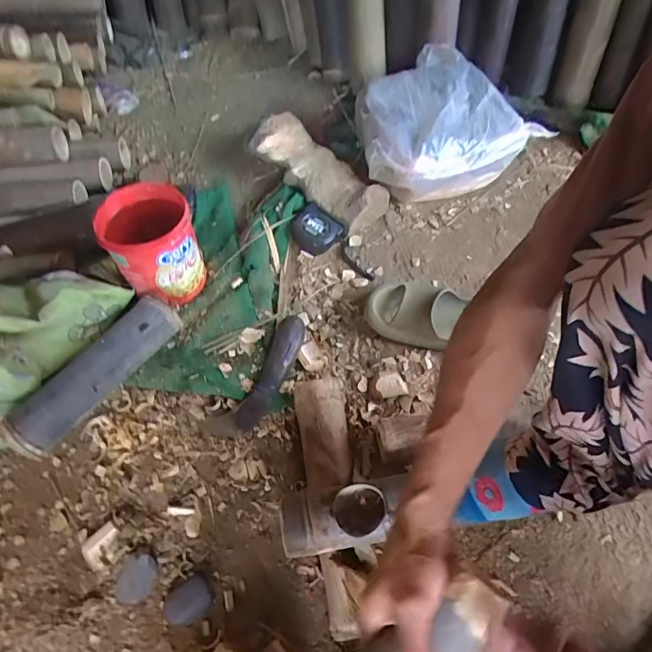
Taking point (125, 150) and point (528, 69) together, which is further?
point (528, 69)

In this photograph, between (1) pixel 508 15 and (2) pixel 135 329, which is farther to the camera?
(1) pixel 508 15

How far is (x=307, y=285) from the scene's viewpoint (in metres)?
0.82

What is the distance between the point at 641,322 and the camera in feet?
0.72

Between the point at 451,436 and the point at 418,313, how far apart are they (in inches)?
15.04

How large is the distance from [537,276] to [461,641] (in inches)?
11.12

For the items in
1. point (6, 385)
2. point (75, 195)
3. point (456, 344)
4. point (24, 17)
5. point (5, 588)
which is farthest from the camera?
point (24, 17)

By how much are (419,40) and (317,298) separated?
0.71m

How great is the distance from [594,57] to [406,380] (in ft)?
2.79

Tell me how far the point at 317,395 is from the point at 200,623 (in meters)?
0.32

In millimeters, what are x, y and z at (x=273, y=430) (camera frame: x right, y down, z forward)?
(-78, 154, 678)

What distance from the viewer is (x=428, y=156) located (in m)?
0.84

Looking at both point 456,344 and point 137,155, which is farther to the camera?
point 137,155

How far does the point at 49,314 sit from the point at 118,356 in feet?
0.36

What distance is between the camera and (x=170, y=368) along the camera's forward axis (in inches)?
28.15

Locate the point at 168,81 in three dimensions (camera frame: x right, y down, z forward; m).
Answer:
(-0.357, -0.554, 1.039)

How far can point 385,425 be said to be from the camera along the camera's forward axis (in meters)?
0.62

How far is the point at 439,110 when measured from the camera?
0.87 m

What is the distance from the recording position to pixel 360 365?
0.74 m

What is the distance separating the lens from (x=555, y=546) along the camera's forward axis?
0.60m

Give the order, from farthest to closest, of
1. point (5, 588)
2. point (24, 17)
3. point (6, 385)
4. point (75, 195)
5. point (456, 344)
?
1. point (24, 17)
2. point (75, 195)
3. point (6, 385)
4. point (5, 588)
5. point (456, 344)

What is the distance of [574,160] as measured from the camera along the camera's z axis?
3.300ft

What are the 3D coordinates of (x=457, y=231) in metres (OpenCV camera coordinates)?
(0.254, -0.183, 0.887)
